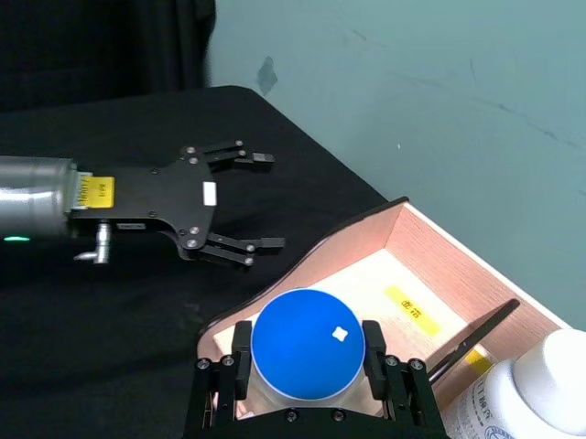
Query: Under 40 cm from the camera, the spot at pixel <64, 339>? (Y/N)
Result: Y
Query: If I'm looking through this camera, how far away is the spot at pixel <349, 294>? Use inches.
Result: 11.2 in
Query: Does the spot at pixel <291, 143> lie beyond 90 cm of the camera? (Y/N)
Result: N
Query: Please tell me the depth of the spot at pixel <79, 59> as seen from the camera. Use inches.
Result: 29.4 in
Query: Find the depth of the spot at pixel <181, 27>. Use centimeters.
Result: 79.0 cm
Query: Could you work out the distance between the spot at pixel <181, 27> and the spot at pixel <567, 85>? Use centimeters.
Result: 74.5 cm
